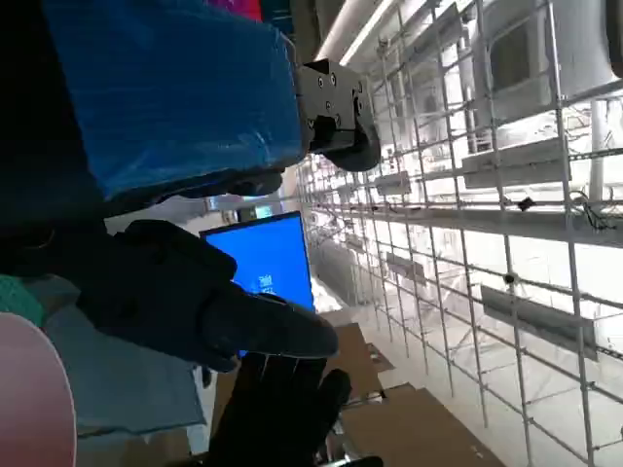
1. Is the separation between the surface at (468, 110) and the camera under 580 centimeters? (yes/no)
yes
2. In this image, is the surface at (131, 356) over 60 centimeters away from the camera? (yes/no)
yes
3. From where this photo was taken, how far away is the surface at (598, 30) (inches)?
I'd say 81.8 inches.
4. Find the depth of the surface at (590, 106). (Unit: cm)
Approximately 222.9 centimeters.
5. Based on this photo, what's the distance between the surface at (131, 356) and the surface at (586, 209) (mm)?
Somewhere around 2565 millimeters.
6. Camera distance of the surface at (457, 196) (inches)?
Estimated at 142.1 inches.
